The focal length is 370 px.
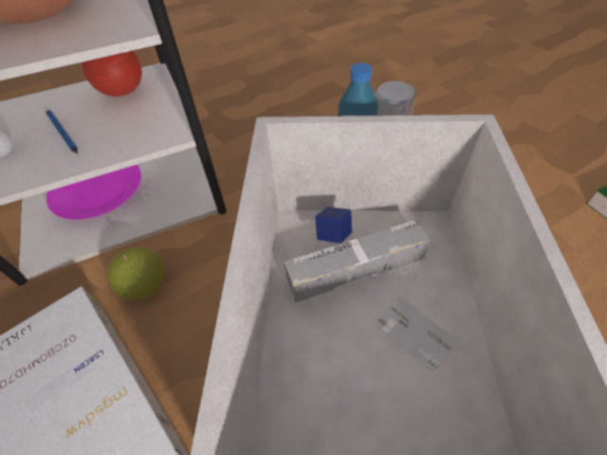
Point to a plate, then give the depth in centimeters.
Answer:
(94, 194), 62.6 centimeters

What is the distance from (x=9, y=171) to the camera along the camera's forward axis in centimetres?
46.8

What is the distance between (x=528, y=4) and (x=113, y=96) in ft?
3.83

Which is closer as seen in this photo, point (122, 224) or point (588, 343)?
point (588, 343)

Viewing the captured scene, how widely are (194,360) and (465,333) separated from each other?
0.34 meters

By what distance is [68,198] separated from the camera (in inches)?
24.39

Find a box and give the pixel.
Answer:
(356,260)

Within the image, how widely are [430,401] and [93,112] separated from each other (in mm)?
596

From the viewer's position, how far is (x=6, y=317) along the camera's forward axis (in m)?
0.50

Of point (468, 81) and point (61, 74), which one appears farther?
point (61, 74)

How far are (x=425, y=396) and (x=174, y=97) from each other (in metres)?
0.53

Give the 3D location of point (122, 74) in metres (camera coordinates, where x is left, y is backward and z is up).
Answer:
(0.258, -0.526, 0.218)

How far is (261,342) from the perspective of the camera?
1.440 feet

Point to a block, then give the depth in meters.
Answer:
(334, 225), 0.490 meters

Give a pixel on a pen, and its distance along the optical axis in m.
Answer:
(62, 132), 0.502 m

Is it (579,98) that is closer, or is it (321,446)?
(321,446)

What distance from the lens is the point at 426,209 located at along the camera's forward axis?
1.918 ft

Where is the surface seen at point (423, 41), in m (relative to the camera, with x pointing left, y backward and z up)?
(-0.311, -0.955, 0.482)

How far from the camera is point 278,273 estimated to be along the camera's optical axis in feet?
1.72

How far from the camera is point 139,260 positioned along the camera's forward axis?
47.5cm

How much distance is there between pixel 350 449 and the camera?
385 millimetres
